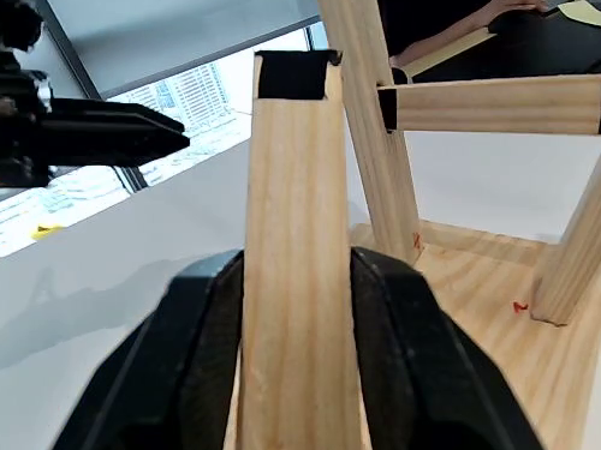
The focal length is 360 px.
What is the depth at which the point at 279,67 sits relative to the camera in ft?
0.393

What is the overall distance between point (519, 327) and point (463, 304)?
3.2cm

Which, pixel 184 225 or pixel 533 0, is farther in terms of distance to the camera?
pixel 533 0

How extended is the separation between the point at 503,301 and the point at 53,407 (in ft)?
1.050

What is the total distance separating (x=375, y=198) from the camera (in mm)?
236

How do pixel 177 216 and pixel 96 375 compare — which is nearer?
pixel 96 375

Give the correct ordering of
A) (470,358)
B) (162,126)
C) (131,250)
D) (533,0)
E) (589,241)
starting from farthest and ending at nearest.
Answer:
(533,0) → (131,250) → (162,126) → (589,241) → (470,358)

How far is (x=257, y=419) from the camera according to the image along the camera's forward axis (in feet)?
0.270

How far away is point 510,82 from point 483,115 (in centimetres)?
1.8

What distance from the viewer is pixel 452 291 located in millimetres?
235

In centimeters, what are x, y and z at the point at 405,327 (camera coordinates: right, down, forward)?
(1.8, 1.8, 6.2)

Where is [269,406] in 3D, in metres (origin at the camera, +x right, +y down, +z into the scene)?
(-0.007, 0.042, 0.083)

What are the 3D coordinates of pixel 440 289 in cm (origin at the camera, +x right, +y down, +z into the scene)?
(9.1, 4.3, 23.8)

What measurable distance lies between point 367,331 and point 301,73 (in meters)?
0.084

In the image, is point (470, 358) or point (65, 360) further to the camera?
point (65, 360)

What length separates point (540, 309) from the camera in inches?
8.15

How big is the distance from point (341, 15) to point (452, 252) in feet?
0.558

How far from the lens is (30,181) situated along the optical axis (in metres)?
0.208

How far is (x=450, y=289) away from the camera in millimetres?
236

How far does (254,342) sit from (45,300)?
395mm

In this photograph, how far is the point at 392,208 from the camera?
23.4cm

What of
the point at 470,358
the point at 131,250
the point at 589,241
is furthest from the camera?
the point at 131,250

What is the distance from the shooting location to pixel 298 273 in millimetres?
94
